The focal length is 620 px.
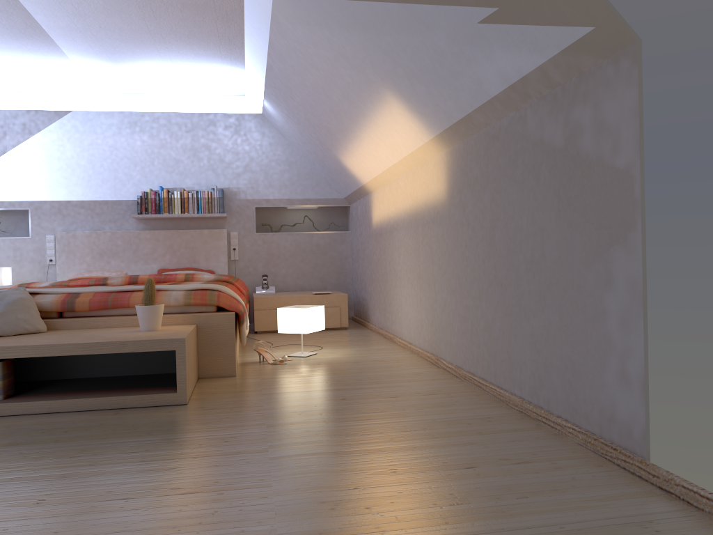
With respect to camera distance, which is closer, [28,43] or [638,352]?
[638,352]

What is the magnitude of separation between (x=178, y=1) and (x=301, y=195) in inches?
108

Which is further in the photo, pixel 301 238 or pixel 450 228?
pixel 301 238

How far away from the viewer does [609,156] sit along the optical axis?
1.90 metres

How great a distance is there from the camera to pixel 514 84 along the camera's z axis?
2403mm

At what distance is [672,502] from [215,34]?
434 centimetres

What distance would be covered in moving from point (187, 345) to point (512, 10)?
199 centimetres

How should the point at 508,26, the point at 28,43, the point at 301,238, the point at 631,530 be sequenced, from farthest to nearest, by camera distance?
the point at 301,238
the point at 28,43
the point at 508,26
the point at 631,530

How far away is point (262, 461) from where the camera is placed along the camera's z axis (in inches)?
78.3

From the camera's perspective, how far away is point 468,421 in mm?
2398

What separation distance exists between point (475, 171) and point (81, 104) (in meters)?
4.76

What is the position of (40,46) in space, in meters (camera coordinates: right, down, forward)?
(-2.48, -1.74, 4.85)

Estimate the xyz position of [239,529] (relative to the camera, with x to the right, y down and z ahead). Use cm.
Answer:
(-28, 63, 149)

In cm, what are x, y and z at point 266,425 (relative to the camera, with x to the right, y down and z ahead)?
(-35, 62, 243)

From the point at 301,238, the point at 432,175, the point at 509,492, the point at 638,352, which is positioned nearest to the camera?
the point at 509,492

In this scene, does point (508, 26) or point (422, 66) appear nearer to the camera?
point (508, 26)

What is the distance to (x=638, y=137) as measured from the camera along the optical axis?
5.76 ft

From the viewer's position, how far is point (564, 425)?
85.7 inches

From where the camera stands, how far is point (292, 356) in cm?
416

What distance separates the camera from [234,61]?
5.34 m

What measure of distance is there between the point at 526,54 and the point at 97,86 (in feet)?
16.3

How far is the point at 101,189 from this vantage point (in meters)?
6.22

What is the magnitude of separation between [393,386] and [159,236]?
12.9 ft
